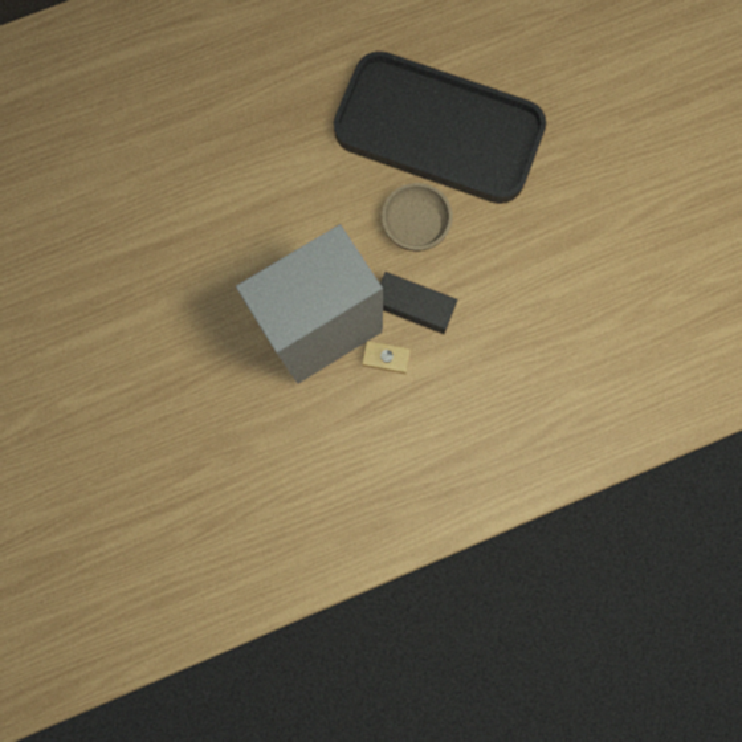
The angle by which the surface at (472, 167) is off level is 0 degrees.
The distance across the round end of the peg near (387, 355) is 0.017 metres.
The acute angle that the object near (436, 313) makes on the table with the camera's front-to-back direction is 63 degrees.
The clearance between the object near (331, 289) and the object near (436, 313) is 0.008 metres.
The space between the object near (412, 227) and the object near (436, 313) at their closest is 0.044 metres.
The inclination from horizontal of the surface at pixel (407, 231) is 0 degrees.
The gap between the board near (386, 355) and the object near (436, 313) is 0.040 metres.
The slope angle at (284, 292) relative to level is 0 degrees.
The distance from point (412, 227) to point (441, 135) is 0.146 metres.
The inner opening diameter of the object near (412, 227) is 0.090 metres.
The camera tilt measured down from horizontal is 79 degrees.
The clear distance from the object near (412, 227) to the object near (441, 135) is 0.019 metres.
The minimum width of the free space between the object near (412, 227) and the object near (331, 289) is 0.080 metres.
